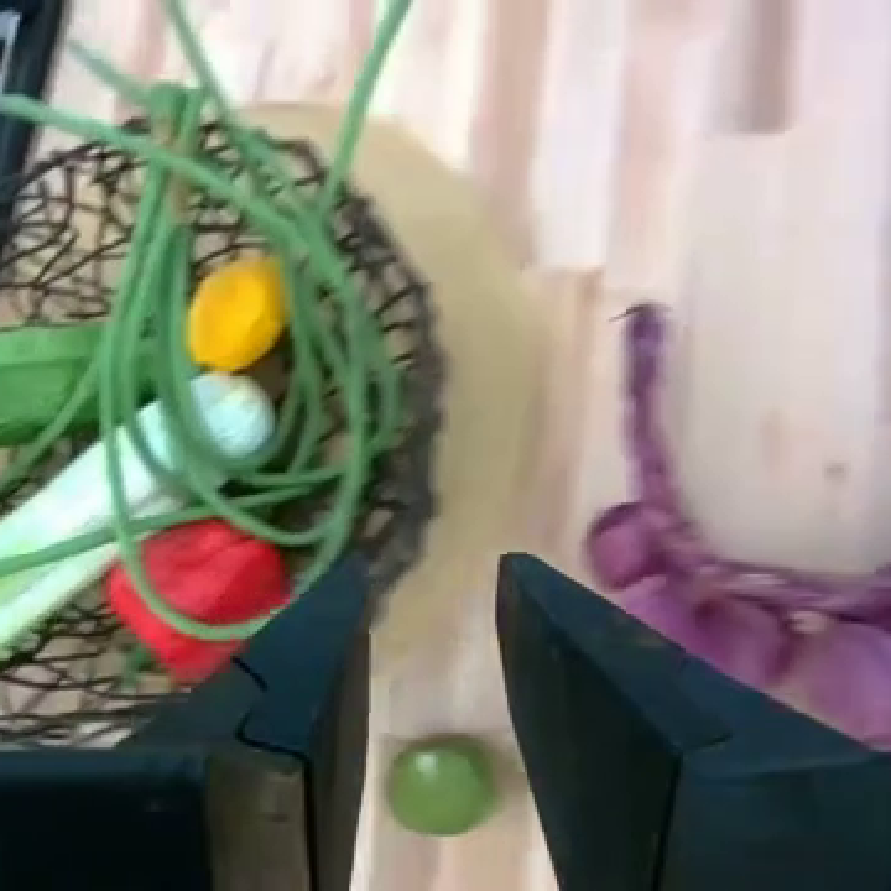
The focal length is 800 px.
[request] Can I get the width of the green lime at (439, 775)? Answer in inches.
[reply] About 2.0 in.
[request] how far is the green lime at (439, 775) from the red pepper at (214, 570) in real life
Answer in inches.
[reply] About 5.6 in.
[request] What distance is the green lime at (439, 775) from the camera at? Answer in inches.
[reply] About 14.7 in.
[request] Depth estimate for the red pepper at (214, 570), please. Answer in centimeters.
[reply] About 37.7 cm.
